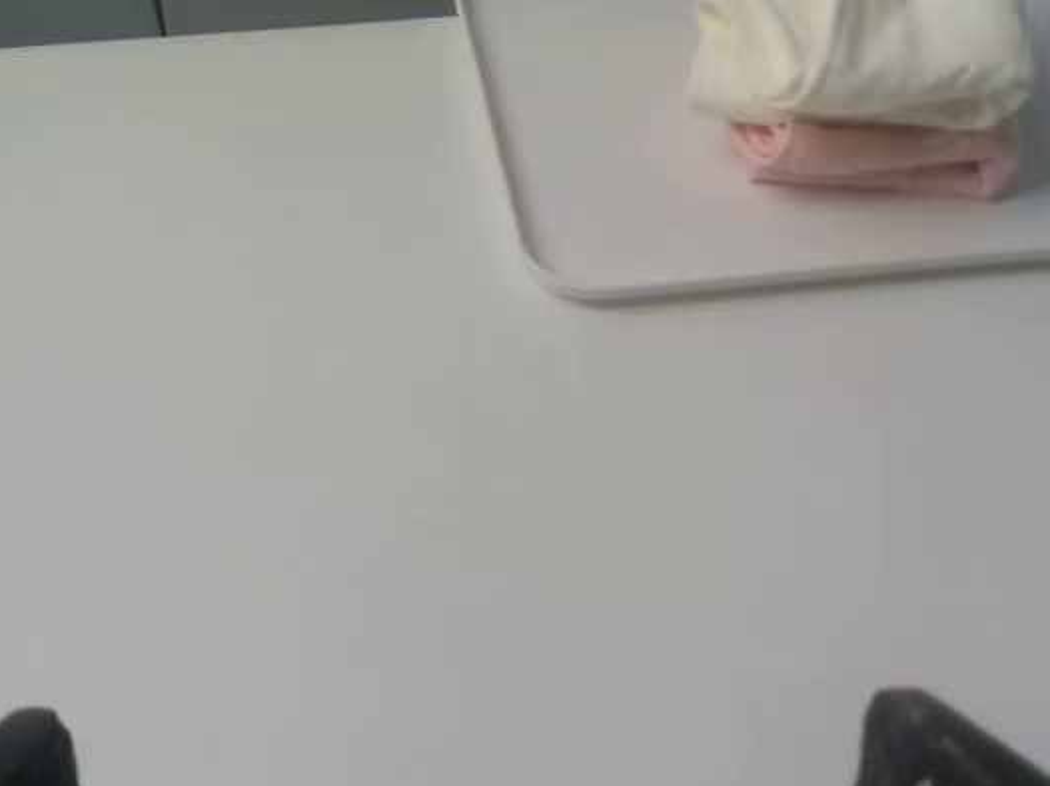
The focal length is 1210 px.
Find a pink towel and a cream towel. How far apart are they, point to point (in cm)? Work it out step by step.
Pink towel: pixel (871, 152), depth ≈ 54.8 cm
Cream towel: pixel (851, 34), depth ≈ 51.5 cm
Gap in the image plane ≈ 4.7 cm
Depth gap = 54.8 − 51.5 = 3.3 cm
Total distance = √(gap in the image plane² + depth gap²) = √(4.7² + 3.3²) = 5.7 cm
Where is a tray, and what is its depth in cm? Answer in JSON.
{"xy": [611, 228], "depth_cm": 55.1}
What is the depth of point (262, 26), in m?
0.711
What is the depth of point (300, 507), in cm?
44.8
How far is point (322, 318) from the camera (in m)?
0.510
